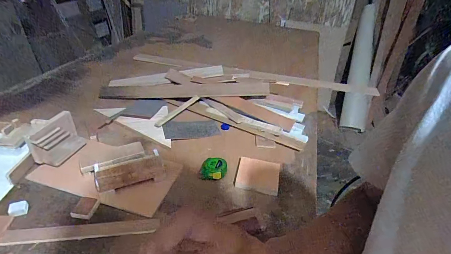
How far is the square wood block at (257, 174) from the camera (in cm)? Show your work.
Edges: (236, 172), (279, 180)
Real span ≈ 12.4 cm
Span in pixels = √((279 − 236)² + (180 − 172)²) = 44 px
Focal length ≈ 260 px
Depth = focal length × real span / span in pixels = 260 × 12.4 / 44 = 73.3 cm
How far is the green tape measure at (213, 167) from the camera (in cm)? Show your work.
Edges: (200, 169), (227, 169)
Real span ≈ 7.6 cm
Span in pixels = 227 − 200 = 27 px
Depth = focal length × real span / span in pixels = 260 × 7.6 / 27 = 73.2 cm
